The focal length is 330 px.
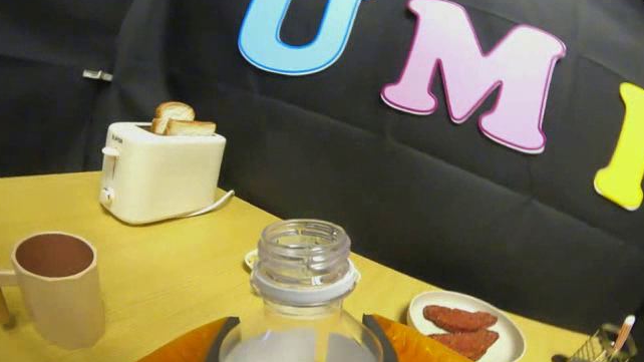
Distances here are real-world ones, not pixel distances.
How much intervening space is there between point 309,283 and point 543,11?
2.605ft

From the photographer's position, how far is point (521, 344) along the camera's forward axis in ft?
1.181

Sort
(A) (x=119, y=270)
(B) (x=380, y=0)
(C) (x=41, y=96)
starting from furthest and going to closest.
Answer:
(C) (x=41, y=96) > (B) (x=380, y=0) > (A) (x=119, y=270)

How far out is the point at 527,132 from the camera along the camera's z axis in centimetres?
55.1

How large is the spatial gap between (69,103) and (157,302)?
3.233 feet

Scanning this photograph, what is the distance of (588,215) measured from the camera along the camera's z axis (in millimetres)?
514

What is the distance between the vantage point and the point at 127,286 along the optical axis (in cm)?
32.6

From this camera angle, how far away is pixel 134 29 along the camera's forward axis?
90.7 cm

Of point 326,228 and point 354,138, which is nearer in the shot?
point 326,228

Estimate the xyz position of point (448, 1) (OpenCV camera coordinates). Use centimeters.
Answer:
(28.0, -44.4, 57.3)

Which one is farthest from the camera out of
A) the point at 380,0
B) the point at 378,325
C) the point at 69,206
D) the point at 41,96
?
the point at 41,96

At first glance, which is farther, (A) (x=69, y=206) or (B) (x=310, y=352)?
(A) (x=69, y=206)

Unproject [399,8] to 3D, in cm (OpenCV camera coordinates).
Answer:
(17.3, -42.9, 61.0)

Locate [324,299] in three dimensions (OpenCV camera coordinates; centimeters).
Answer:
(0.1, 4.1, 9.3)

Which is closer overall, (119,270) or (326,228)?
(326,228)

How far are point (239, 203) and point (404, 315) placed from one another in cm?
45.5

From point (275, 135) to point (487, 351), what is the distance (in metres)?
0.636

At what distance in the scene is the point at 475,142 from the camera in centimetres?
58.7

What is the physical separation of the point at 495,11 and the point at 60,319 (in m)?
0.881

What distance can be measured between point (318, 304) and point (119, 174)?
0.474m

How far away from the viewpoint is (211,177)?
23.02 inches

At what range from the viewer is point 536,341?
0.412m

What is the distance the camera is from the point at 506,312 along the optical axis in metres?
0.583
